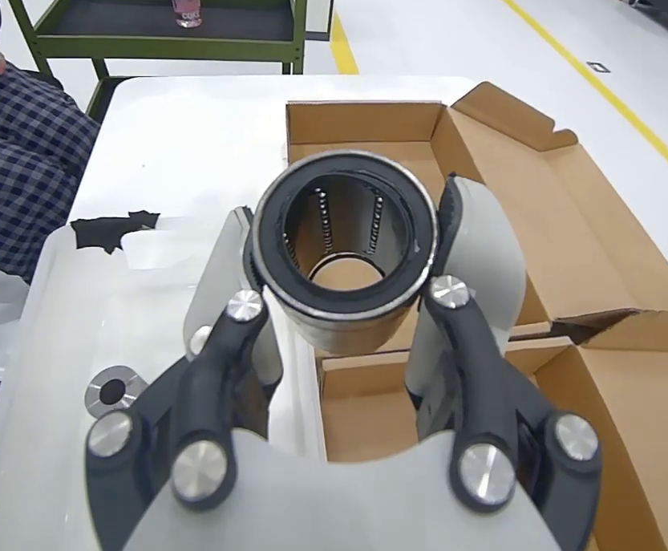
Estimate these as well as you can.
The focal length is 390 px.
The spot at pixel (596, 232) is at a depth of 49.0 centimetres.
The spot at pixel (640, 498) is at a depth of 26.8 centimetres.
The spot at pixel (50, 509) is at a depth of 30.5 centimetres.
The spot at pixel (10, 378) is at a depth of 26.1 centimetres.
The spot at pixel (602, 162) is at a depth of 149.1 centimetres.
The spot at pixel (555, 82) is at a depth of 183.9 centimetres.
